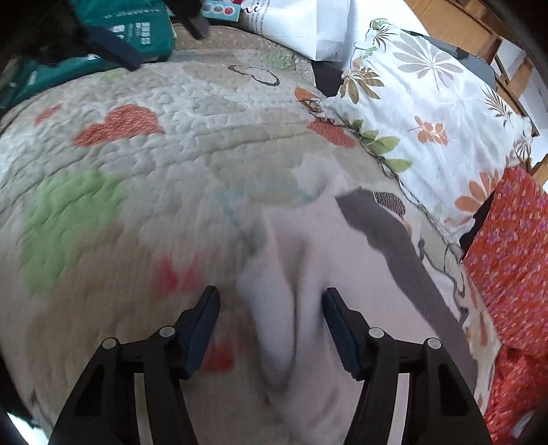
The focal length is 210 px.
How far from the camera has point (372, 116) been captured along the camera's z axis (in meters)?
0.317

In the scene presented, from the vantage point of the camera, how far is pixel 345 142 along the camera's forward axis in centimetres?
31.3

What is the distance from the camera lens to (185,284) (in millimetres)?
113

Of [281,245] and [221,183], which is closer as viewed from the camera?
[281,245]

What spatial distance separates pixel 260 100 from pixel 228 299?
0.287 metres

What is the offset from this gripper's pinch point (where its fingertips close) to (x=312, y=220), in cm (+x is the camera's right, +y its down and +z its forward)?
(3.3, -4.9, 3.9)

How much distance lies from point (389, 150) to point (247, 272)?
0.342 metres

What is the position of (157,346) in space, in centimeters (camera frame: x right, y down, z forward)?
(-4.2, 4.1, 6.2)

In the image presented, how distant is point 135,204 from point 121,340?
8.8cm

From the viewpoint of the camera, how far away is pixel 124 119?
15.0 cm

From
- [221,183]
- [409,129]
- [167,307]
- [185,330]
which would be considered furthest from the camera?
[409,129]

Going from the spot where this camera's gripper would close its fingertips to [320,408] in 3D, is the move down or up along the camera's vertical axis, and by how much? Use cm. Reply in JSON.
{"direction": "down", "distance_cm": 6.5}

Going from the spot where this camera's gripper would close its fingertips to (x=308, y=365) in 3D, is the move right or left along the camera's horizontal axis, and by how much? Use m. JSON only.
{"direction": "right", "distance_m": 0.021}

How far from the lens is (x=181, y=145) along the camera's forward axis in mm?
165

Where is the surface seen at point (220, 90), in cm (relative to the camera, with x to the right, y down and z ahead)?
(-7.2, -20.9, 24.4)

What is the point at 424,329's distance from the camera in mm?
151

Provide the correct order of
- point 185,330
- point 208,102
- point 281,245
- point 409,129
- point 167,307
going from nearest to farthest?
point 185,330
point 167,307
point 281,245
point 208,102
point 409,129

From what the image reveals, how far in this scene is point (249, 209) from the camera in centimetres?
16.7

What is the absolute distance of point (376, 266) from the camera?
170 mm

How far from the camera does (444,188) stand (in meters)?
0.278

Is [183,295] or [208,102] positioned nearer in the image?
[183,295]

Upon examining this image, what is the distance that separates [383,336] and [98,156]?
8.56 inches

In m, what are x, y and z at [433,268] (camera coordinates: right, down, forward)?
(0.244, 0.048, 0.242)

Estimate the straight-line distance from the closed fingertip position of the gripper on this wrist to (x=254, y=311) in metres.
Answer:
0.017

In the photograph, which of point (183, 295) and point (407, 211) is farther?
point (407, 211)

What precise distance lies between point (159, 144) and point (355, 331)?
19.6cm

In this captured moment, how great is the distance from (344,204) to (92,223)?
0.213 m
